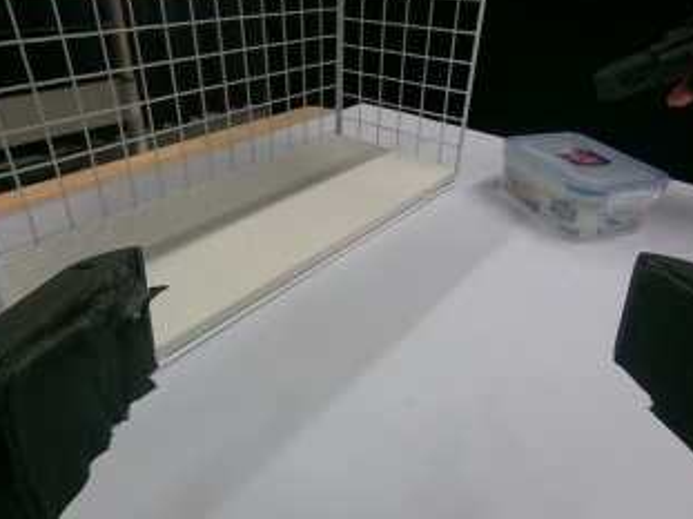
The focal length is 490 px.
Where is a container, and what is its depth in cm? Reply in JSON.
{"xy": [584, 183], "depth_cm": 37.7}
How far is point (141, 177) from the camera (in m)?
0.453
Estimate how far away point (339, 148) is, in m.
0.522
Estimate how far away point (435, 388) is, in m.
0.261
